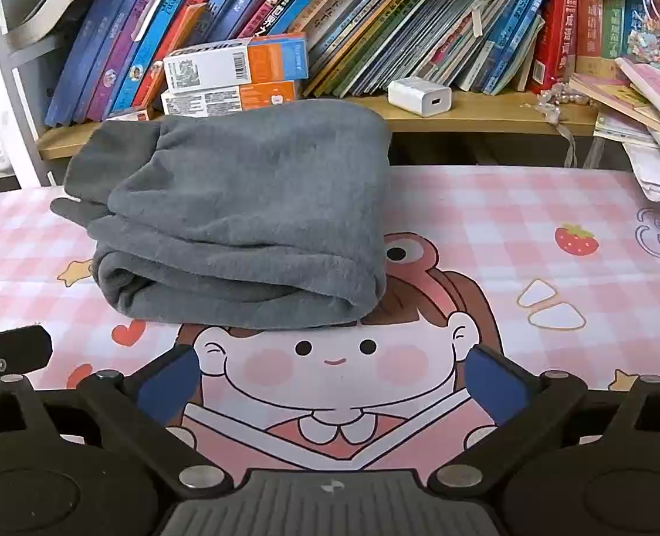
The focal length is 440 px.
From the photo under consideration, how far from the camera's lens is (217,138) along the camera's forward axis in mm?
302

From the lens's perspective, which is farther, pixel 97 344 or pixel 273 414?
pixel 97 344

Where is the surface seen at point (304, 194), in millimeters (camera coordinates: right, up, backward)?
(-15, 44, -264)

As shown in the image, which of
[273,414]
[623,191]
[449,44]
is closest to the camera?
[273,414]

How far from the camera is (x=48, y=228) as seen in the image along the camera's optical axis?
37.7 centimetres

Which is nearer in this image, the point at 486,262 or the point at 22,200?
the point at 486,262

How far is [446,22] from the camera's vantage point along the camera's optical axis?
396mm

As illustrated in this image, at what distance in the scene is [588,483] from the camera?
5.0 cm

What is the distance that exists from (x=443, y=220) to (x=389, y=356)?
0.141 meters

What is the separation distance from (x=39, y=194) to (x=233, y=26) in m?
0.301

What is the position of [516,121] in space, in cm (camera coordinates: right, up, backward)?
(18.7, 14.5, -39.4)

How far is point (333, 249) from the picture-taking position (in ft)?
0.735

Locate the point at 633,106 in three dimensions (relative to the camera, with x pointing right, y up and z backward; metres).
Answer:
(0.277, 0.143, -0.309)

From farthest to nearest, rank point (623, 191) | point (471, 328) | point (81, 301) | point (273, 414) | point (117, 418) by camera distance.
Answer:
1. point (623, 191)
2. point (81, 301)
3. point (471, 328)
4. point (273, 414)
5. point (117, 418)

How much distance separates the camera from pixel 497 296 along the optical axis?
27.0 cm

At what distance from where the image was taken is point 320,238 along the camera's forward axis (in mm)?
226

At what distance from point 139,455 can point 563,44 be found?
519mm

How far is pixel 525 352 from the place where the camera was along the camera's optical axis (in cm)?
23.3

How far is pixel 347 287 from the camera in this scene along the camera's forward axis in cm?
22.2

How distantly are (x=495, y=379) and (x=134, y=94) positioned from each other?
0.511 metres

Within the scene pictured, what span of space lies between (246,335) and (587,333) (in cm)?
21.1

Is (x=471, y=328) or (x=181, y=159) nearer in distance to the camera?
(x=471, y=328)

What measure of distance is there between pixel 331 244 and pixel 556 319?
15.0 cm
